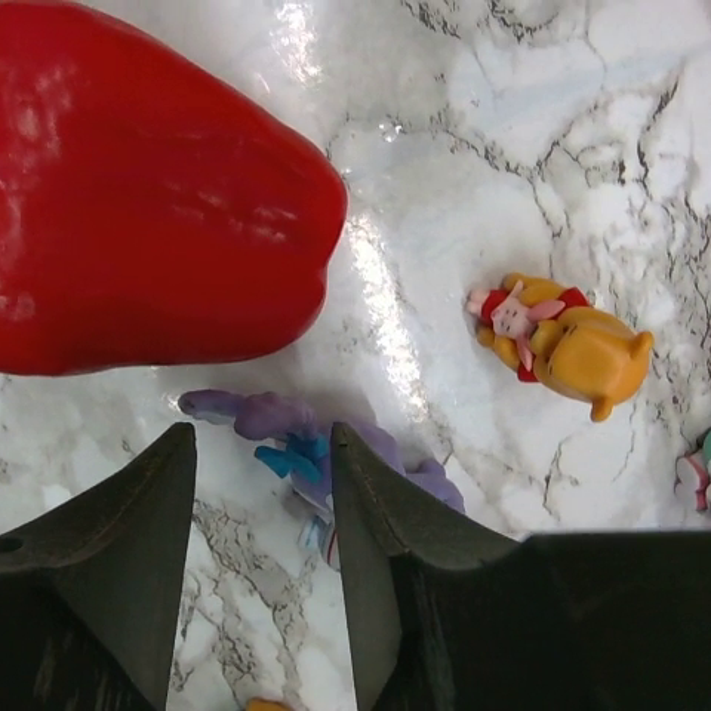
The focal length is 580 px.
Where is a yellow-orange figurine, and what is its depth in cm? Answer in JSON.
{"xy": [539, 325], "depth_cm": 15.1}
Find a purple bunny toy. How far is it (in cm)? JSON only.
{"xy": [267, 415], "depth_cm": 15.9}
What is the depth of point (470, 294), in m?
0.176
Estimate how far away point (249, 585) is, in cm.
20.8
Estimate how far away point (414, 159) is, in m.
0.162
